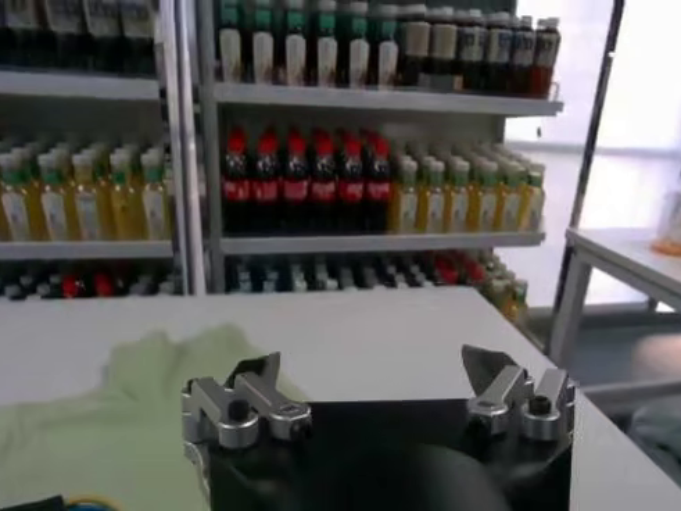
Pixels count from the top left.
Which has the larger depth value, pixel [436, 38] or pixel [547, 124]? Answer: Pixel [547, 124].
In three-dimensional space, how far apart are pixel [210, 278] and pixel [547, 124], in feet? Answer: Approximately 4.3ft.
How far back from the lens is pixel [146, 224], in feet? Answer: Approximately 3.7ft.
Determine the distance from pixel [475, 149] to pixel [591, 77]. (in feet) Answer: Approximately 2.2ft.
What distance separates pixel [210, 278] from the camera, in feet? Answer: Approximately 3.7ft.
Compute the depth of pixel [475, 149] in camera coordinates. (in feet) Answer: Approximately 4.6ft.
